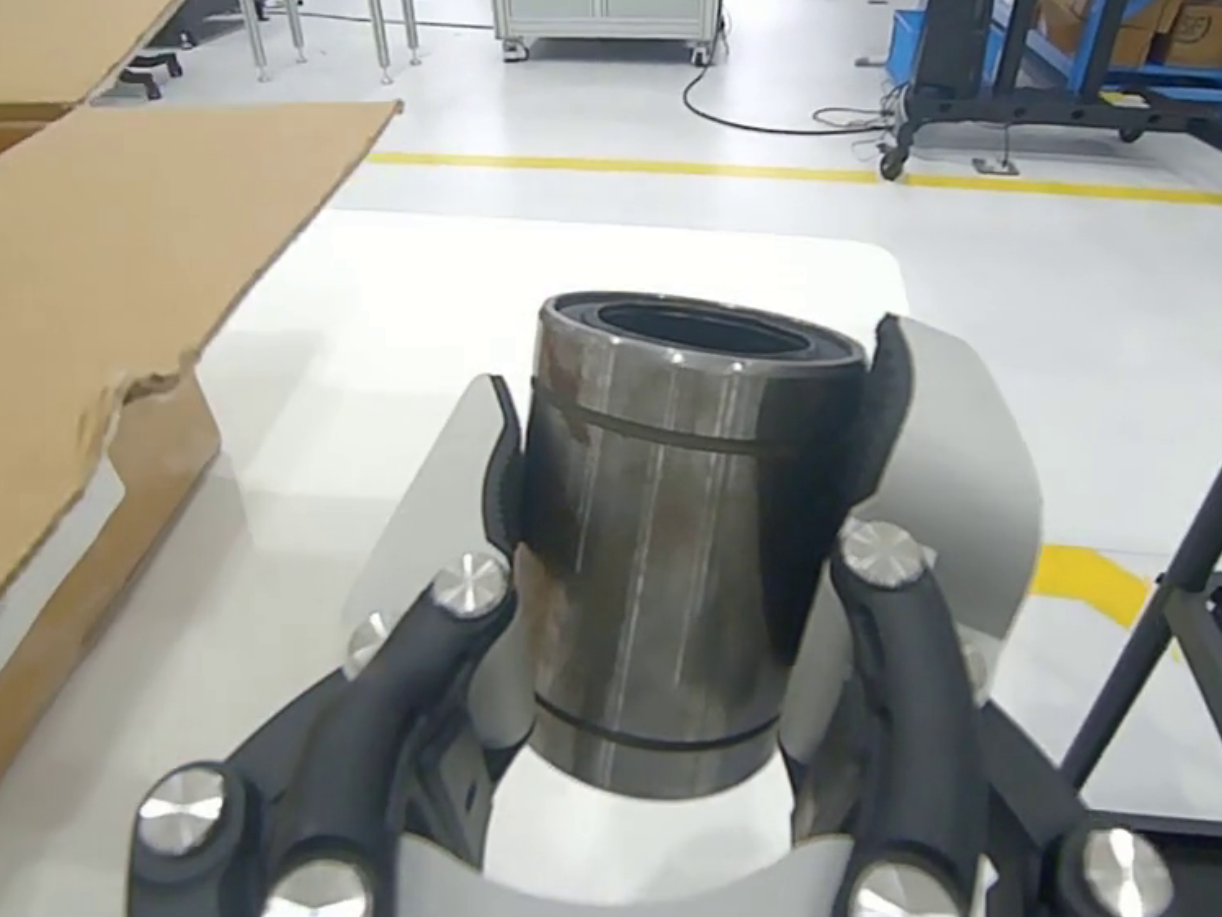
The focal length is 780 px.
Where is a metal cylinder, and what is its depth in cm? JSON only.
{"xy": [683, 496], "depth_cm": 9.6}
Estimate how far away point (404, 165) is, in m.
2.488
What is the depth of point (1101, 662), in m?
0.988
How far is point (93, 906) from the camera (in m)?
0.220
